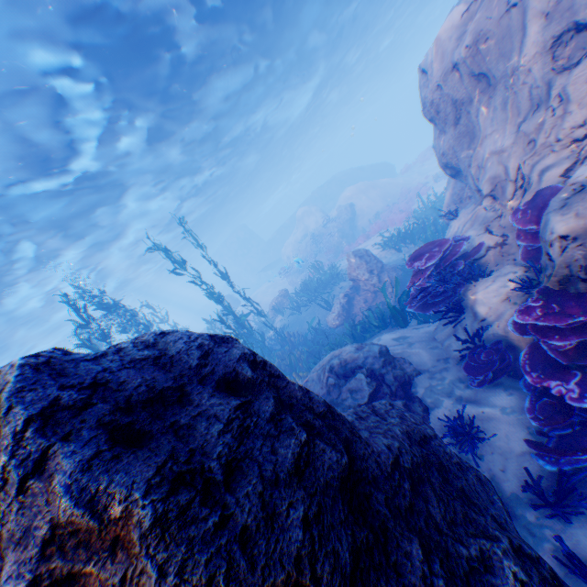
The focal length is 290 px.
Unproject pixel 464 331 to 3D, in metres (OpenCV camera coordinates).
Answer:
(2.87, 0.64, 4.93)

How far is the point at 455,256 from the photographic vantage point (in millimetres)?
5617

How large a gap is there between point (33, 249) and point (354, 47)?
94.4 feet

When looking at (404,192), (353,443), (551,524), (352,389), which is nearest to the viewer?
(353,443)

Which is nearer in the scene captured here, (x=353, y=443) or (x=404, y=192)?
(x=353, y=443)

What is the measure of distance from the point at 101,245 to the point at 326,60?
73.7 feet

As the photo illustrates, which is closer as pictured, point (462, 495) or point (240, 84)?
point (462, 495)

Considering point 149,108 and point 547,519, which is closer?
point 547,519

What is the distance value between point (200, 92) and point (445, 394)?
17207 millimetres

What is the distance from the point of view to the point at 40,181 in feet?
39.3

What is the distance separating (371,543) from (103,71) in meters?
14.2

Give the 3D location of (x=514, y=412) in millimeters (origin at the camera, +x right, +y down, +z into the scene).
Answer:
(3012, 1622, 4008)

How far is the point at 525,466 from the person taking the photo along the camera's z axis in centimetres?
320

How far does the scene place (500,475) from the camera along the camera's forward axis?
11.7ft

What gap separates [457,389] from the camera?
4629 mm

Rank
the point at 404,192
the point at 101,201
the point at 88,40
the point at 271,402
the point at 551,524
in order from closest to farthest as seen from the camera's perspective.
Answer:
the point at 271,402, the point at 551,524, the point at 88,40, the point at 101,201, the point at 404,192

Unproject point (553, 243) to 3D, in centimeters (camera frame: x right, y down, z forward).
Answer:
(320, -61, 361)

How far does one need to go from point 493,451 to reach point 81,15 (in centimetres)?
1374

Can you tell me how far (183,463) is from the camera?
4.86ft

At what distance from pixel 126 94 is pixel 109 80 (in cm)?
110

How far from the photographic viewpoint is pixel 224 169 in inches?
1038

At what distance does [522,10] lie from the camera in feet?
16.5

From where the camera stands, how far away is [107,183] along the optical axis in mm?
15445
